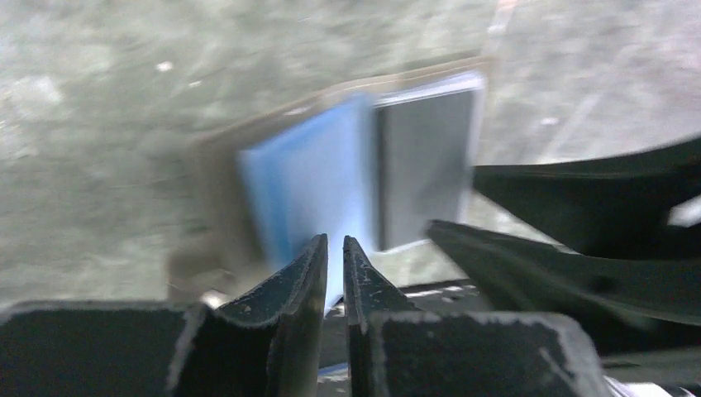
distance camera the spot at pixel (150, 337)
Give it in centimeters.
approx. 3.2 cm
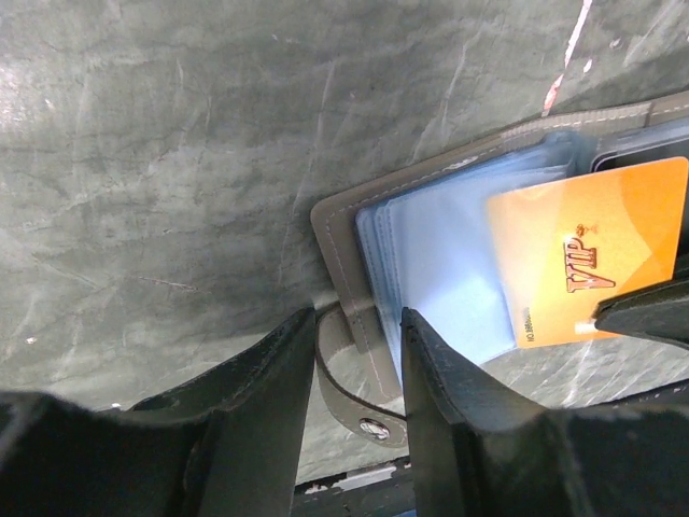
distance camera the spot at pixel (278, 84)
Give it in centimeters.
approx. 10.5 cm
